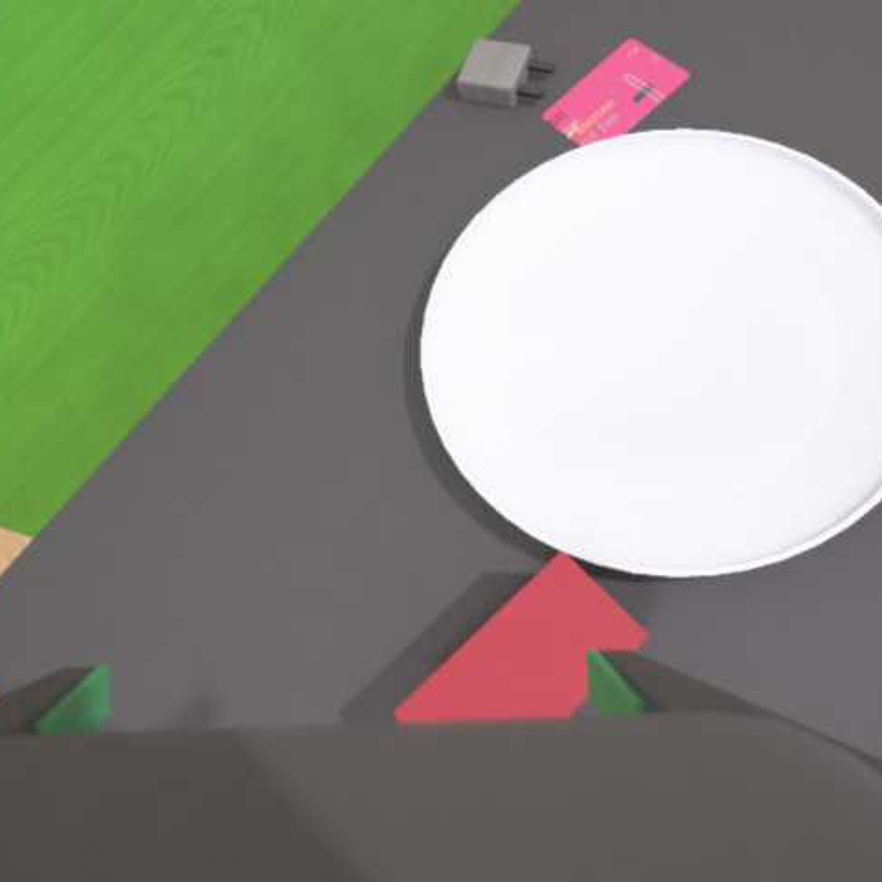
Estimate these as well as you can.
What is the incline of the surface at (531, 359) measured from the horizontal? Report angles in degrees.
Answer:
0°
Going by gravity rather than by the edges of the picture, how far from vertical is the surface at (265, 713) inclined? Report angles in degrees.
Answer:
90°
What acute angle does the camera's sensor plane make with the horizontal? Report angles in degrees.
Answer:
22°
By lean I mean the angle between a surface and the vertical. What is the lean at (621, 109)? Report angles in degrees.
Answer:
90°
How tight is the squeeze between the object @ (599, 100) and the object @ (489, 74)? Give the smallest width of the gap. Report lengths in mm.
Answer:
9 mm
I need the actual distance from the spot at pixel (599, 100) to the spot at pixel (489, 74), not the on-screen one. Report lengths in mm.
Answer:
78 mm
